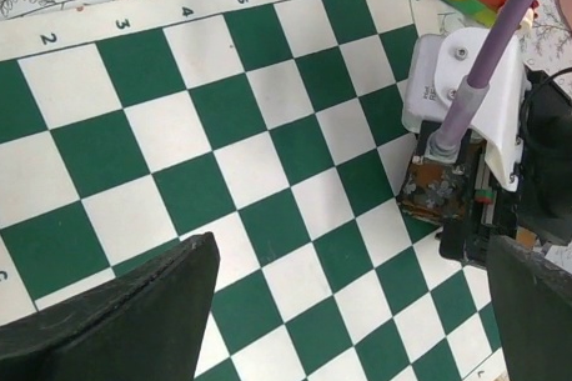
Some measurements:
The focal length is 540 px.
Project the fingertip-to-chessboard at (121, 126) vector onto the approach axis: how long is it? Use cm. 12.0 cm.
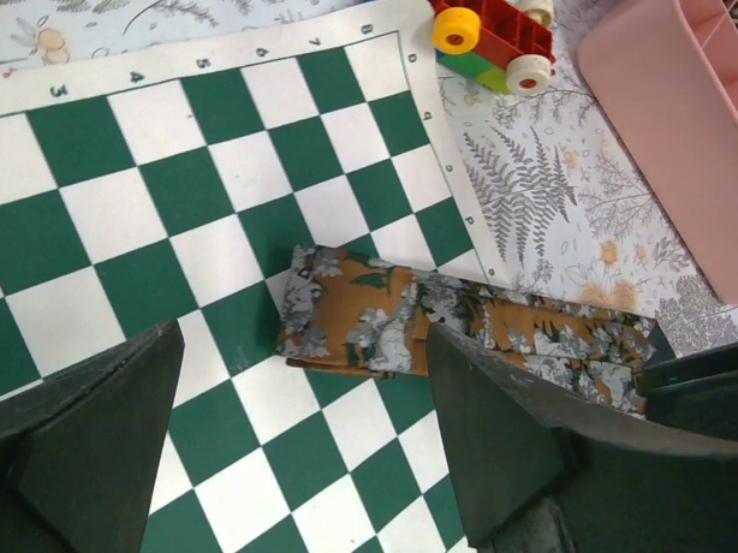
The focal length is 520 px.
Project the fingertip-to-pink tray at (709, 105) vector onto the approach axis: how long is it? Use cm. 25.1 cm.
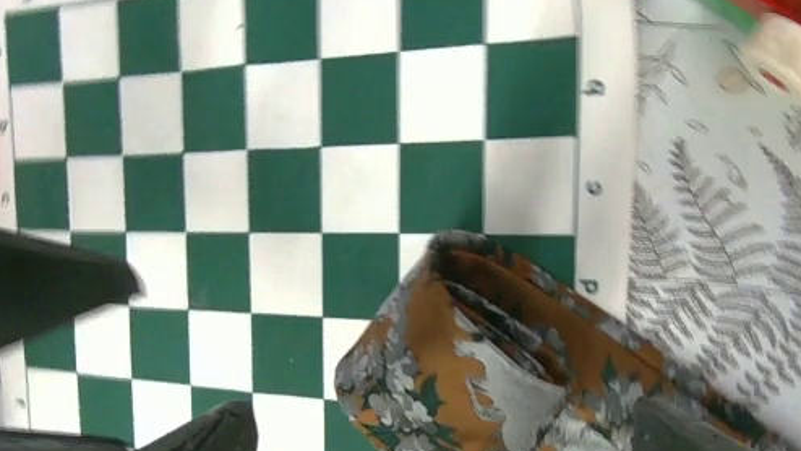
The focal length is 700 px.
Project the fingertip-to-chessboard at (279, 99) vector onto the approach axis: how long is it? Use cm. 19.2 cm.
